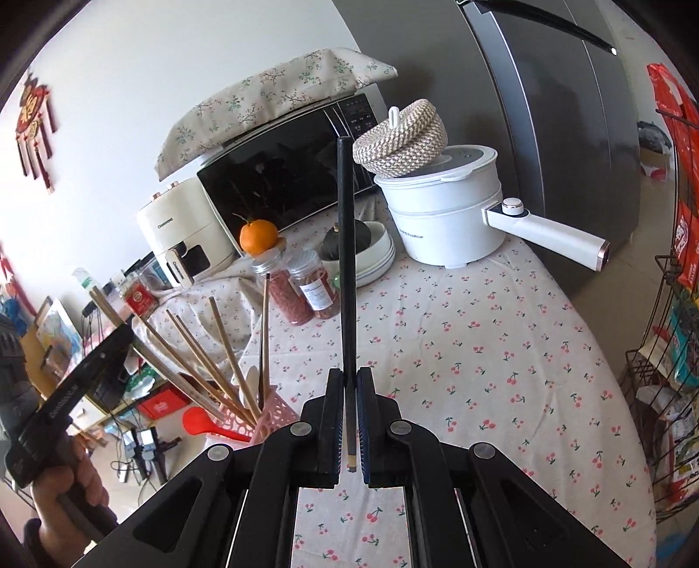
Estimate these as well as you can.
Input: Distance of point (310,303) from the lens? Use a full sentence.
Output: Point (310,303) is at a depth of 477 mm.
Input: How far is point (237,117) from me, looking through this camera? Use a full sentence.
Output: Measured from the camera, point (237,117) is 440 mm away.
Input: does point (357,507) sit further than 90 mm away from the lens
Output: yes
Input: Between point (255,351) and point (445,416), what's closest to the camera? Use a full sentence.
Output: Out of point (255,351) and point (445,416), closest to the camera is point (445,416).
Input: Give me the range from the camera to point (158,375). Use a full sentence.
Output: Looking through the camera, point (158,375) is about 745 mm away.
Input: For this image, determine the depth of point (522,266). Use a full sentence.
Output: Relative to the camera, point (522,266) sits at a depth of 390 mm.
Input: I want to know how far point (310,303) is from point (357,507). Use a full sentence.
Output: As the crow flies, point (310,303) to point (357,507) is 340 mm.
